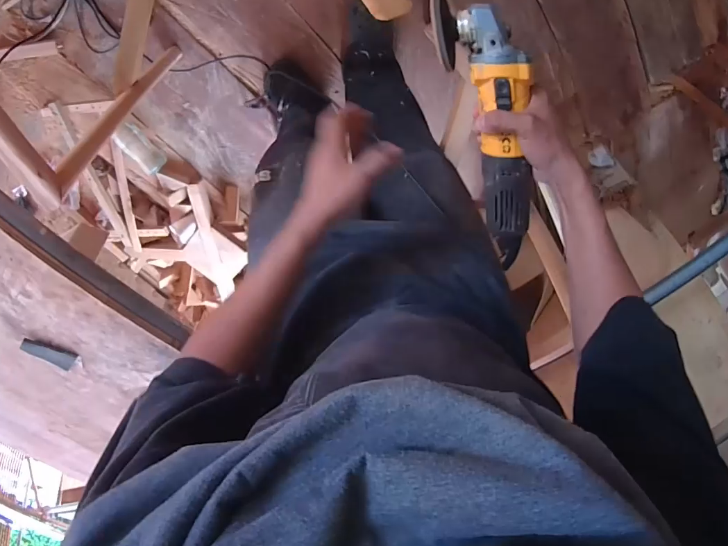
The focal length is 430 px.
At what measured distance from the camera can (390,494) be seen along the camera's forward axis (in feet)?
0.50

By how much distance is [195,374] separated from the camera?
1.210ft

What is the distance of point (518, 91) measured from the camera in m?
0.39

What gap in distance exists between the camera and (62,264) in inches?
20.62

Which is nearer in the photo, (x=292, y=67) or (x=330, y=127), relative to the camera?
(x=330, y=127)

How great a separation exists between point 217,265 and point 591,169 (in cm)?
141.1

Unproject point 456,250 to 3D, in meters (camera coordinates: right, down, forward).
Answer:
(0.135, -0.033, 0.609)

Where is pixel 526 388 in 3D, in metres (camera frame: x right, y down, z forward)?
(0.120, 0.083, 0.286)

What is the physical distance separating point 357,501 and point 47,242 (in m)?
0.60

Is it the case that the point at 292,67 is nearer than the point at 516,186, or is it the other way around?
the point at 516,186

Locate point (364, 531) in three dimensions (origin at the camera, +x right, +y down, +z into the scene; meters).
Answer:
(0.004, 0.111, 0.160)

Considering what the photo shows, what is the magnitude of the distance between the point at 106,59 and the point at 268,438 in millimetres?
1214

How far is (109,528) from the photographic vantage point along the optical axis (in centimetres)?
15.8

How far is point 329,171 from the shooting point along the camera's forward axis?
1.444ft

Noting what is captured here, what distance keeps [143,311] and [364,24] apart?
2.865ft

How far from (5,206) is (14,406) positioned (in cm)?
71.4

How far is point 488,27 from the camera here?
367mm

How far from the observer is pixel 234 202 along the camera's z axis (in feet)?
4.38

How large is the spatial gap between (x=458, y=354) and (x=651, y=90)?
1599mm

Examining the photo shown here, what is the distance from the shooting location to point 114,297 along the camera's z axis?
0.60 meters
